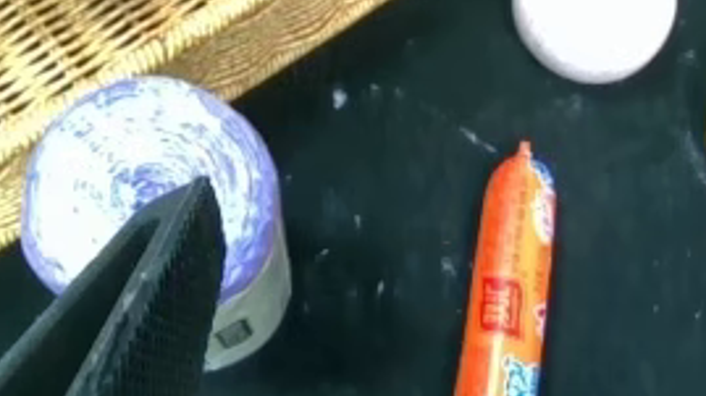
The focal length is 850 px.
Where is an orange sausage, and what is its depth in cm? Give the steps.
Position in the image: (502, 384)
Edges: (457, 380), (540, 390)
Apparent span = sqrt((540 - 457)^2 + (390 - 380)^2) = 84 px
Actual span: about 3.0 cm
Depth = focal length * actual span / apparent span = 850 * 3.0 / 84 = 30.4 cm
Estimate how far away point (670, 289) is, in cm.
35.5
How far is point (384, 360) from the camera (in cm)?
32.3
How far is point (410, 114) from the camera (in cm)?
35.3
